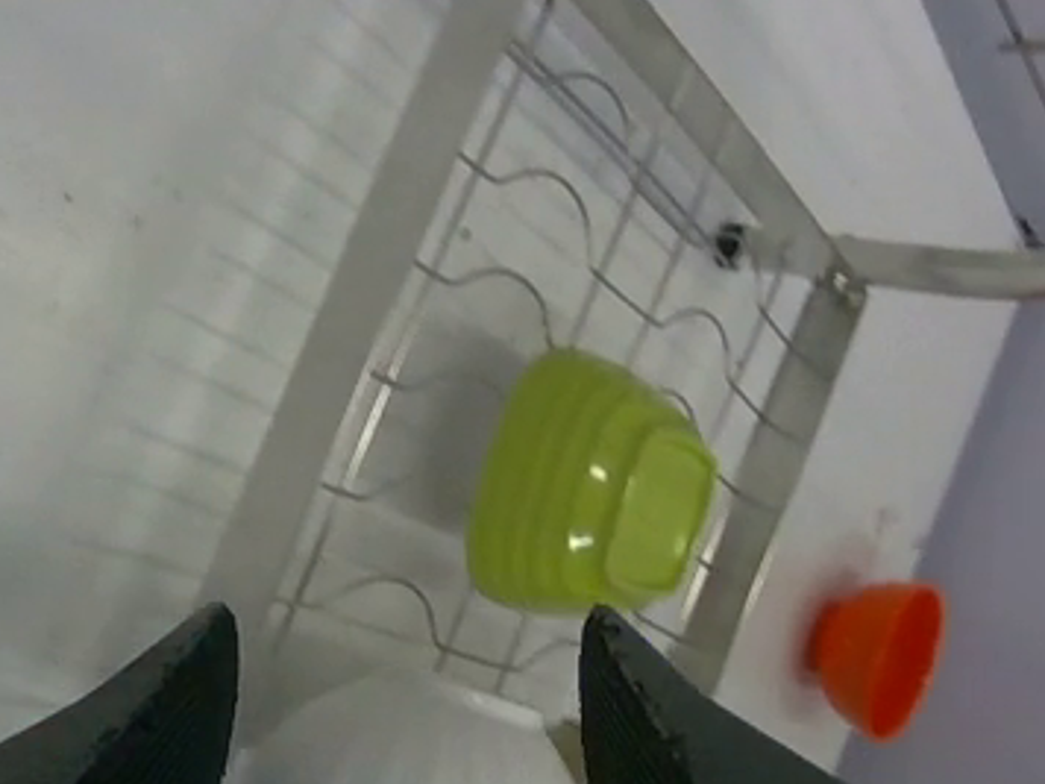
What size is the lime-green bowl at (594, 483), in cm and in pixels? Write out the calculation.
True size: about 8.9 cm
Edge pixels: (553, 612), (635, 377)
Size in pixels = sqrt((635 - 553)^2 + (612 - 377)^2) = 249 px
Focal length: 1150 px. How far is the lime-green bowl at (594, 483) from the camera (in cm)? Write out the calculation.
Distance = focal length * true size / size in pixels = 1150 * 8.9 / 249 = 41.1 cm
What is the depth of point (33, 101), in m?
0.310
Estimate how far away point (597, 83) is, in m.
0.474
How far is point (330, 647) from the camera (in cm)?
44.6
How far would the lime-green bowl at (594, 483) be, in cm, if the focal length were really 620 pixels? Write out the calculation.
Distance = focal length * true size / size in pixels = 620 * 8.9 / 249 = 22.2 cm
